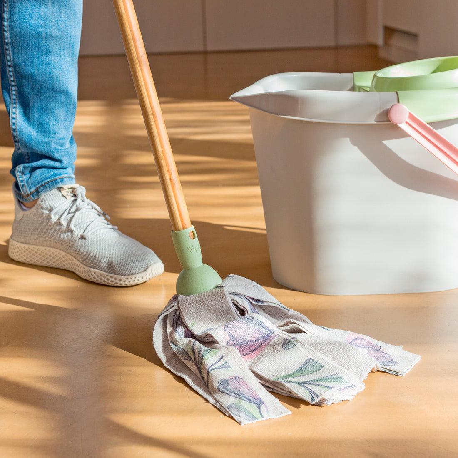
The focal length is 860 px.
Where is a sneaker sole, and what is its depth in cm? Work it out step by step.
Position in the image: (76, 266)
Edges: (8, 250), (161, 273)
Size in pixels = sqrt((161 - 8)^2 + (273 - 250)^2) = 155 px
Actual size: about 24.6 cm
Depth = focal length * actual size / size in pixels = 860 * 24.6 / 155 = 136.5 cm
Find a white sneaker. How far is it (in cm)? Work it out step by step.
Position in the image: (78, 239)
Edges: (15, 213), (160, 272)
Size in pixels = sqrt((160 - 15)^2 + (272 - 213)^2) = 157 px
Actual size: about 24.9 cm
Depth = focal length * actual size / size in pixels = 860 * 24.9 / 157 = 136.4 cm
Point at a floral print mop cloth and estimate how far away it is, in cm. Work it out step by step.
Position in the image: (265, 352)
Edges: (153, 334), (404, 374)
Size in pixels = sqrt((404 - 153)^2 + (374 - 334)^2) = 254 px
Actual size: about 31.7 cm
Depth = focal length * actual size / size in pixels = 860 * 31.7 / 254 = 107.3 cm
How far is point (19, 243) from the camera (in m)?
1.388
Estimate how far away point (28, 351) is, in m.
1.135
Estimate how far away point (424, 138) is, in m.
1.132
